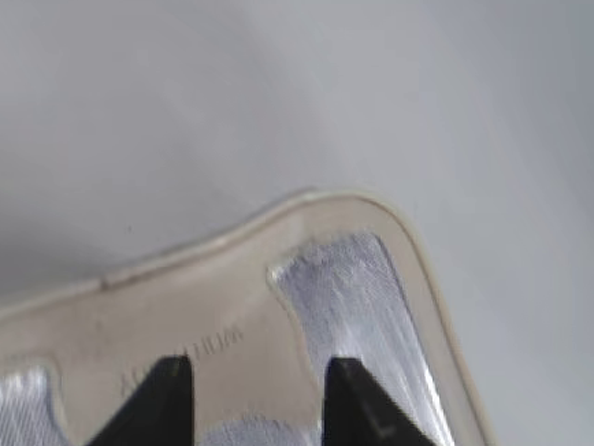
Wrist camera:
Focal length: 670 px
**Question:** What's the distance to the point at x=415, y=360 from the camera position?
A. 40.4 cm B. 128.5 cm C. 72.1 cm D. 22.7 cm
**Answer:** A

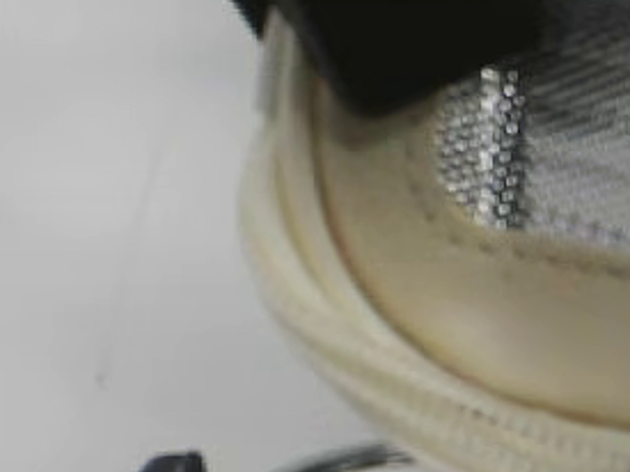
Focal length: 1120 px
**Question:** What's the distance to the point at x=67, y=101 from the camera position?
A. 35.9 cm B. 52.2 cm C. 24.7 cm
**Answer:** A

